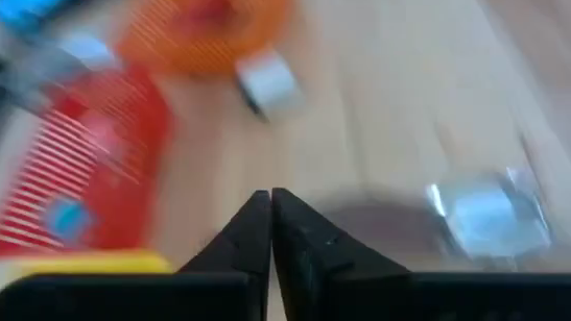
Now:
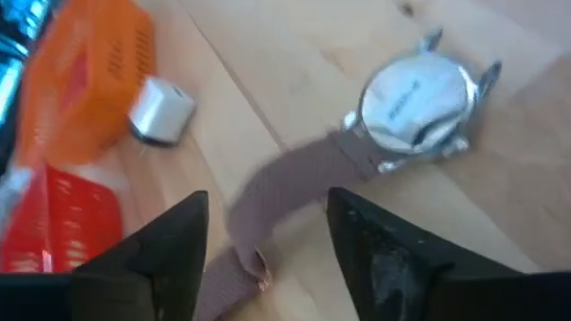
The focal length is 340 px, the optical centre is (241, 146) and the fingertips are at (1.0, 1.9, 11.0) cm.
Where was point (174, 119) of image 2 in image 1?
[277, 96]
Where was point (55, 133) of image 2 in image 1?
[161, 40]
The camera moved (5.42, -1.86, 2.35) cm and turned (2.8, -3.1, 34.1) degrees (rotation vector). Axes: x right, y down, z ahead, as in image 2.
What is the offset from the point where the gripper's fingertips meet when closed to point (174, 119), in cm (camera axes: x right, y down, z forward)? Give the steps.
Same point in image 1: (277, 96)
Lens distortion: small
With the camera's turn undone = (277, 96) rotated by (-2.8, 3.1, -34.1) degrees = (265, 95)
Shift in x = 265 - 174 = 91 px
Pixels from centre = 265 - 241 = 24 px
Depth = (focal length * move right - pixels from centre * move ahead) / shift = (340 * 5.42 - 24 * 2.35) / 91 = (1842.8 - 56.4) / 91 = 1786.4 / 91 = 19.6 cm
Right of the camera = (x - centre x) * depth / focal length = (174 - 241) * 19.6 / 340 = -3.9 cm
Down from the camera = (y - centre y) * depth / focal length = (119 - 146) * 19.6 / 340 = -1.6 cm
Offset = (right, down, depth) - fingertips = (-3.9, -1.6, 19.6) - (1.0, 1.9, 11.0) = (-4.9, -3.5, 8.6) cm
If I closed now, would that point be between the fingertips? no
